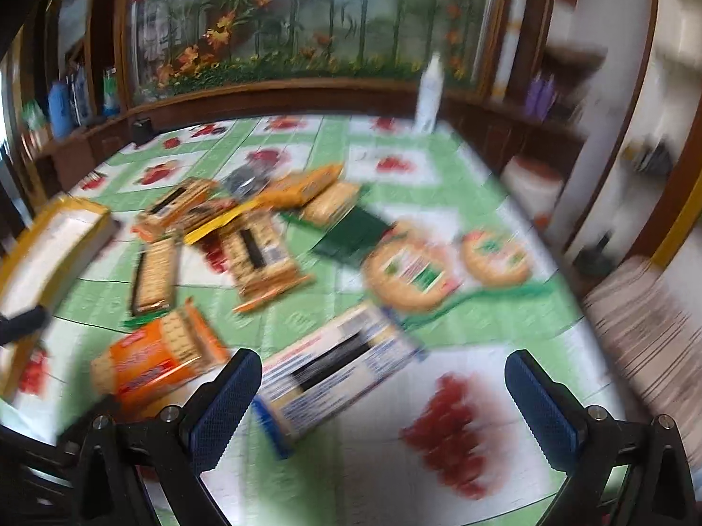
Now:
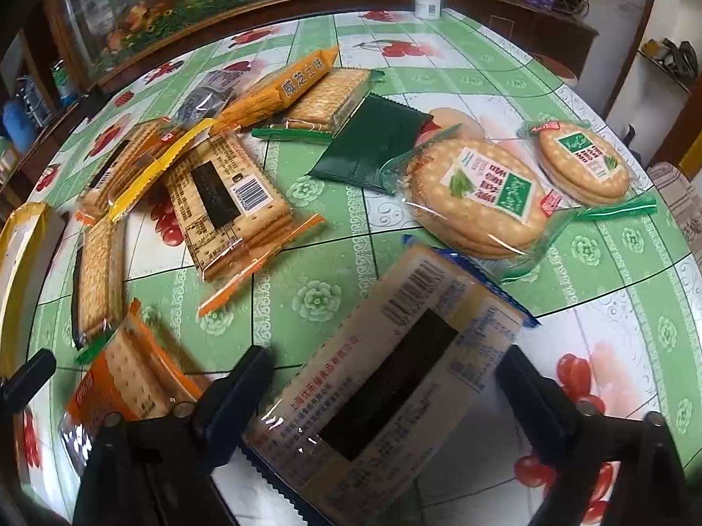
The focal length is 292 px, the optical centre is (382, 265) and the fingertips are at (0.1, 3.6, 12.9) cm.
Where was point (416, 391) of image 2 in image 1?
[343, 368]
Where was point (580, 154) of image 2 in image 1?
[488, 255]
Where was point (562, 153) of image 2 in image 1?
[475, 254]
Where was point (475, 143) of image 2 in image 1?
[412, 245]
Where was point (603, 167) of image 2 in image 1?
[504, 264]
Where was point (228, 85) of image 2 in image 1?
[265, 175]
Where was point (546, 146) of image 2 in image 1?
[466, 249]
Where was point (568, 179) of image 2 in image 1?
[475, 271]
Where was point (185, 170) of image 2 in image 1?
[233, 228]
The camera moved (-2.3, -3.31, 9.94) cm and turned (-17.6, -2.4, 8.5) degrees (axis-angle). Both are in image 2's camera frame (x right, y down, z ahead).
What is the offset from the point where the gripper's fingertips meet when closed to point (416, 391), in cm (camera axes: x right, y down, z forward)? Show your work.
In image 1: (343, 368)
Lens distortion: small
Without the rotation = (343, 368) rotated by (17.6, 2.4, -8.5) degrees = (366, 278)
Parallax in y = 278 - 391 = -113 px
Pixels from centre = 278 - 265 = 13 px
Depth = (focal length * move down - pixels from centre * move ahead) / parallax = (292 * (-3.31) - 13 * 9.94) / (-113) = (-966.52 - 129.22) / (-113) = -1095.74 / (-113) = 9.7 cm
Right of the camera ~ 1.2 cm
Down from the camera ~ 4.5 cm
Offset = (right, down, depth) - fingertips = (1.2, 4.5, 9.7) - (0.1, 3.6, 12.9) = (1.1, 0.9, -3.2) cm
If I closed now, would that point be between the fingertips? maybe
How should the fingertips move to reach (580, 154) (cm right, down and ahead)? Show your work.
In image 1: (488, 255)
Lens distortion: too large to triangulate
Depth by eye ~ 14.9 cm
Right of the camera ~ 13.0 cm
Down from the camera ~ -7.4 cm
Offset = (right, down, depth) - fingertips = (13.0, -7.4, 14.9) - (0.1, 3.6, 12.9) = (12.9, -11.0, 2.0) cm
If I closed now, would that point be between the fingertips? no
